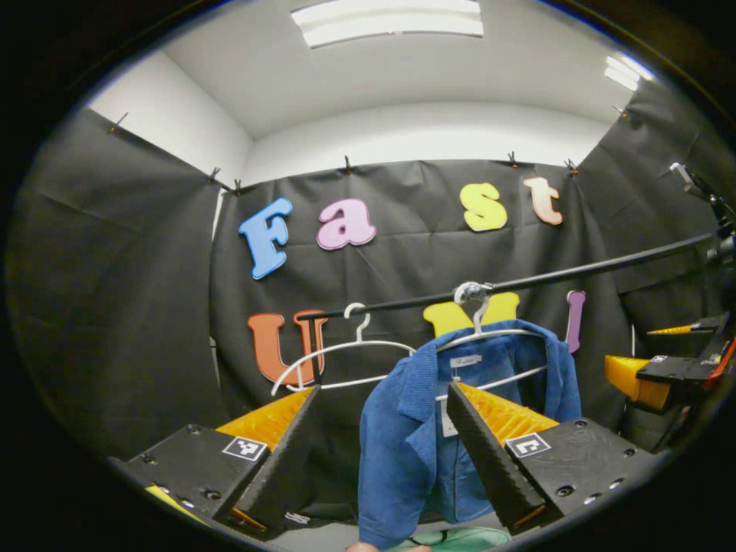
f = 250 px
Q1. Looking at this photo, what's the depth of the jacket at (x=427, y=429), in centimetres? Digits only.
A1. 24.4

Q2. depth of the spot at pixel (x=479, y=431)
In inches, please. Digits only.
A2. 3.1

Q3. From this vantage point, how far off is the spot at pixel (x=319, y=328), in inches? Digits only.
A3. 29.0

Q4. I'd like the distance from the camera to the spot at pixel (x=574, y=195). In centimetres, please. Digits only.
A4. 74.6

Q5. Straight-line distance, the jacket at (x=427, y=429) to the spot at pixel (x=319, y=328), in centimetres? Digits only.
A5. 54.1

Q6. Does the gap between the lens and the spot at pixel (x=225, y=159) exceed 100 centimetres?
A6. yes

